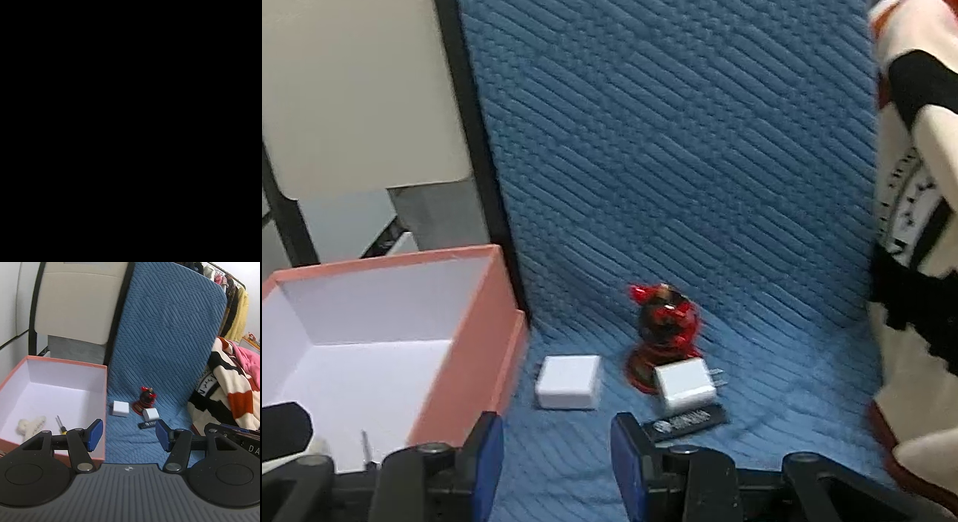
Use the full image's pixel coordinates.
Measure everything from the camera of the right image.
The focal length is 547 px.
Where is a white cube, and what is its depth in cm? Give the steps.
Pixel: (568, 383)
Endpoints: (536, 382), (600, 382)
Span in the image = 600 - 536 = 64 px
True span ≈ 5.9 cm
Depth = focal length · true span / span in the image = 547 · 5.9 / 64 = 50.4 cm
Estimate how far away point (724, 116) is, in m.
0.435
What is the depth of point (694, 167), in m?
0.466
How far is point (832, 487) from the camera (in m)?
0.078
